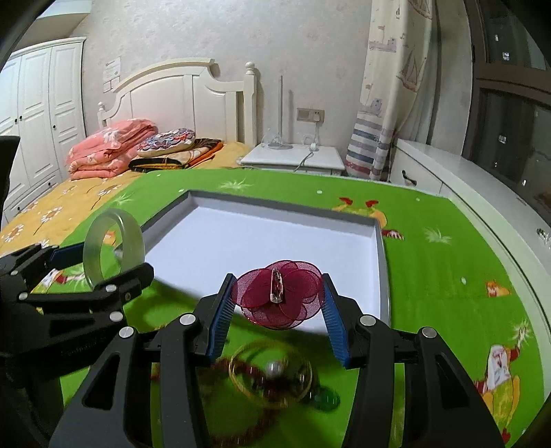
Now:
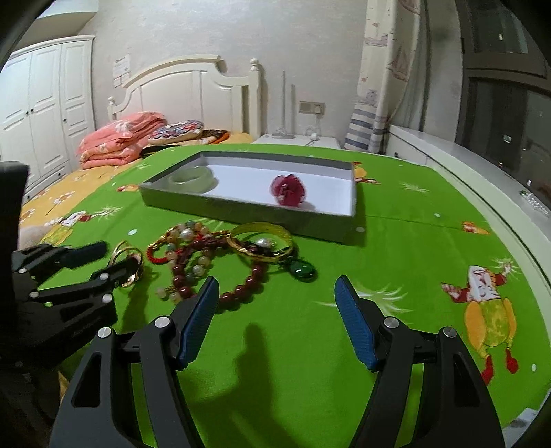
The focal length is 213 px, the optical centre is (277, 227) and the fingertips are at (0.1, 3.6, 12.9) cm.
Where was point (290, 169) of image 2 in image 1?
[296, 221]
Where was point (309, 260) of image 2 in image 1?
[331, 387]
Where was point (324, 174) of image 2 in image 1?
[337, 229]
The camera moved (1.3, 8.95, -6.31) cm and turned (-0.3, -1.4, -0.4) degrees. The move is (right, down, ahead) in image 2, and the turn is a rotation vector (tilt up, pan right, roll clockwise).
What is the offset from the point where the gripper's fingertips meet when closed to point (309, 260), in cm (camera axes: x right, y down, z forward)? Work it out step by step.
Match in image 1: (331, 387)
Lens distortion: too large to triangulate
Depth ≈ 19.3 cm
Right of the camera = (x − centre x) × depth / focal length = (309 − 277) × 19.3 / 213 = 2.9 cm
Down from the camera = (y − centre y) × depth / focal length = (260 − 227) × 19.3 / 213 = 3.0 cm
From the fingertips = (right, down, depth) − fingertips = (2.9, 3.0, 19.3) − (0.1, 3.6, 12.9) = (2.8, -0.6, 6.4) cm
Would closing now pinch that exact spot? no
